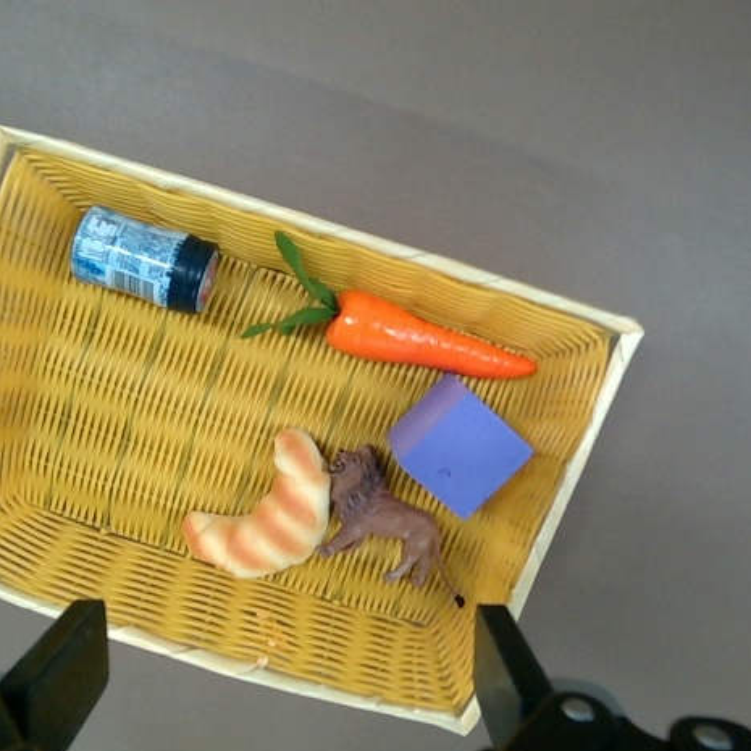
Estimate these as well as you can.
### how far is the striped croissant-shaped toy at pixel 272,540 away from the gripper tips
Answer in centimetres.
25.9 cm

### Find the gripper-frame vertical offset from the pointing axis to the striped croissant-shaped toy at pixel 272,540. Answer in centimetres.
down: 6.9 cm

